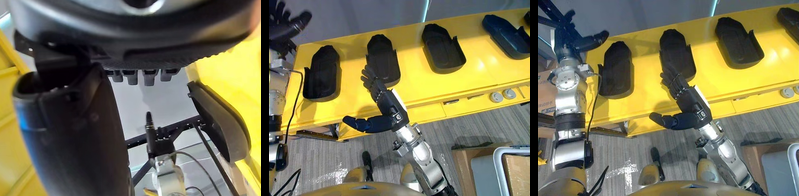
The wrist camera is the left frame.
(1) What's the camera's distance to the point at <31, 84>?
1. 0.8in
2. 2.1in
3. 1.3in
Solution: 2
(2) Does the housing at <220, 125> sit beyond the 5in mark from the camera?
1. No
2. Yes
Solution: 2
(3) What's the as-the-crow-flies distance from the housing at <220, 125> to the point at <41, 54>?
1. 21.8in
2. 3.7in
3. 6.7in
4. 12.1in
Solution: 4
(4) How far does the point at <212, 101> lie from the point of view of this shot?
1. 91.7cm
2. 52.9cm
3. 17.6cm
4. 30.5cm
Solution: 4
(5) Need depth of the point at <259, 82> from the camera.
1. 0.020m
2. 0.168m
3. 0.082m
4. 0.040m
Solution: 2
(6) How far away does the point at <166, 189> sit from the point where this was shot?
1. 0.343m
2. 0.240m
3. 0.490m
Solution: 1
